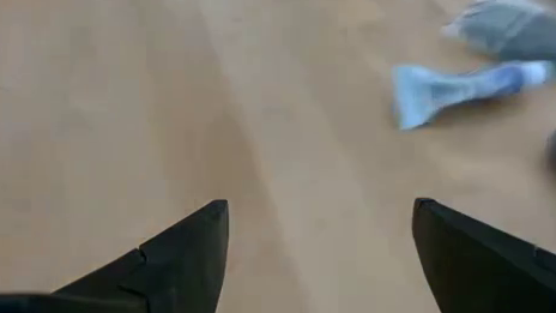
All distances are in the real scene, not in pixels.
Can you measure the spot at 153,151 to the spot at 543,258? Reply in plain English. Somewhere around 18.1 centimeters.
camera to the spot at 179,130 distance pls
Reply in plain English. I'd estimate 21.7 centimeters.
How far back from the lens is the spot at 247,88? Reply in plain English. Looks like 24.1 centimeters.
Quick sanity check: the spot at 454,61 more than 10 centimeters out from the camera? Yes.
